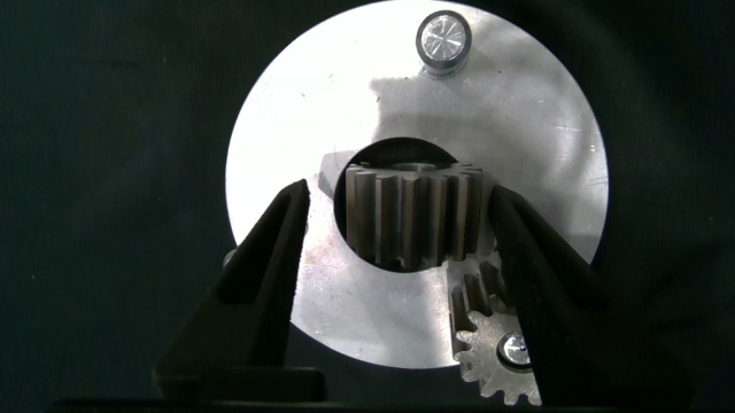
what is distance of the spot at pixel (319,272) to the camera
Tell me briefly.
I'd say 141 millimetres.
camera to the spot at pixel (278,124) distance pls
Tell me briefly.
About 127 millimetres.
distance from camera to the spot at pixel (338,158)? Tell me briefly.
It's roughly 127 millimetres from the lens.
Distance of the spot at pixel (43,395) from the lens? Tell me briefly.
I'd estimate 194 millimetres.
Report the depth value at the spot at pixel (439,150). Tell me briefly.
Close to 122 millimetres.
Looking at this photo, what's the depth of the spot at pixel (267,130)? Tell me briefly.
Roughly 128 millimetres from the viewpoint.
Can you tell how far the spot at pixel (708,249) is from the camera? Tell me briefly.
Depth: 126 millimetres.
